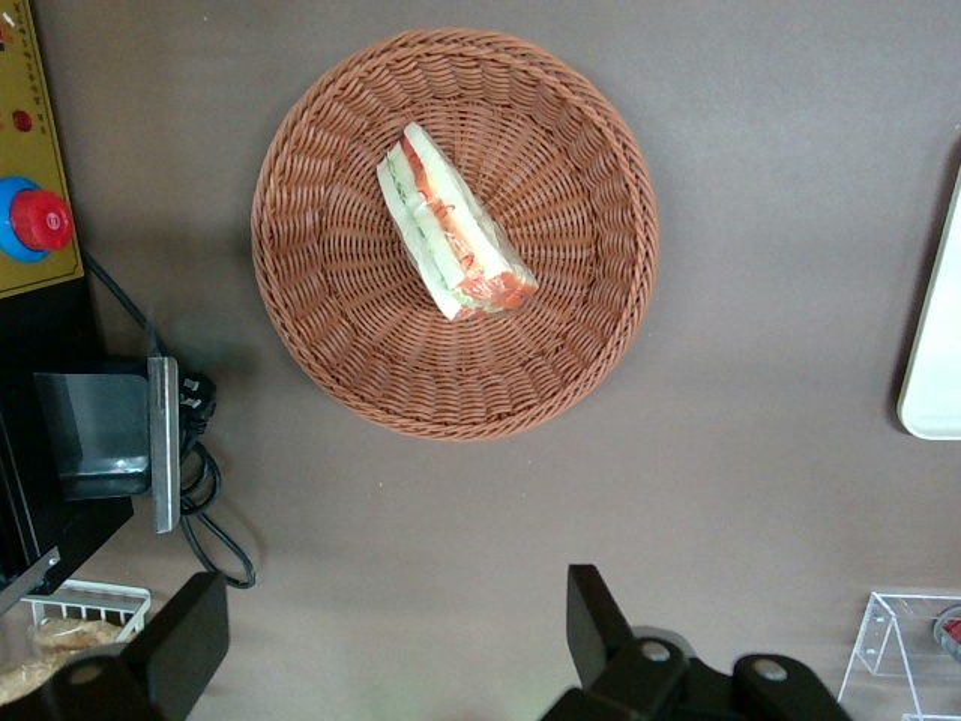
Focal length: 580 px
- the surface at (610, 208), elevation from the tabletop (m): 0.030
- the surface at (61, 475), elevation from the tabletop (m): 0.082
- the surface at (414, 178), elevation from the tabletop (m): 0.066
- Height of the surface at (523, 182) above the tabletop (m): 0.017
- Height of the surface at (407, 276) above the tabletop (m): 0.017
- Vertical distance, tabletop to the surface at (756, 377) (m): 0.000
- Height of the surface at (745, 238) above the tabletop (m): 0.000
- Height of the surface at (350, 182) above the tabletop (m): 0.015
